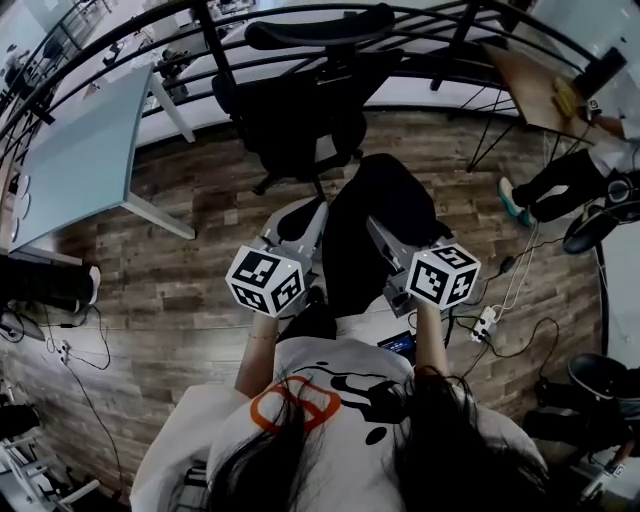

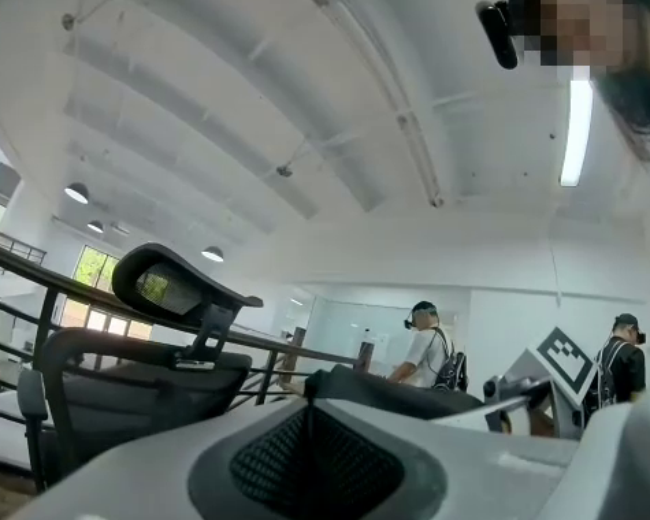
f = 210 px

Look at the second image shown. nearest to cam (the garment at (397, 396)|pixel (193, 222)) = the garment at (397, 396)
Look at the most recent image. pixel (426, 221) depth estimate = 3.0 m
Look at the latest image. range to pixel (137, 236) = 4.8 m
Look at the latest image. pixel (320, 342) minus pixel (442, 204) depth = 2.3 m
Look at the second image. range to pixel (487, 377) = 1.7 m
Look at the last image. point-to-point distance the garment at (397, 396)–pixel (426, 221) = 3.3 m
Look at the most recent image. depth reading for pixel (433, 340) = 1.2 m
